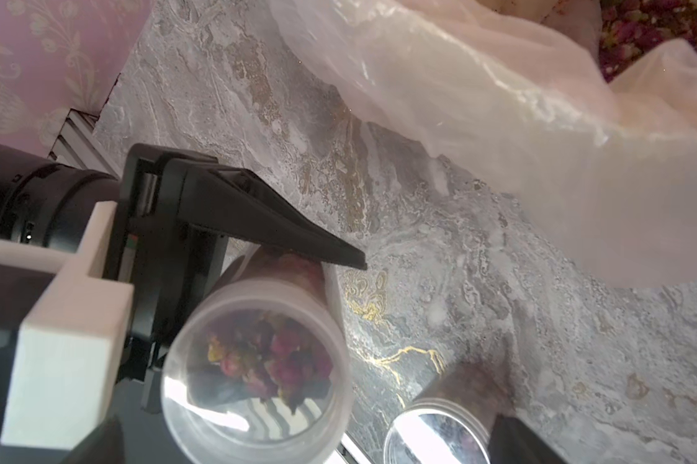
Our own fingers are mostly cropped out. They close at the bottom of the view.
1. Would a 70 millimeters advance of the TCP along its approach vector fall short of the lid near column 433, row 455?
yes
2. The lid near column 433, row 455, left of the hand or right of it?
Should be right.
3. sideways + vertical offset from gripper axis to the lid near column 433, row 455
Move 74 millimeters right and 141 millimeters down.
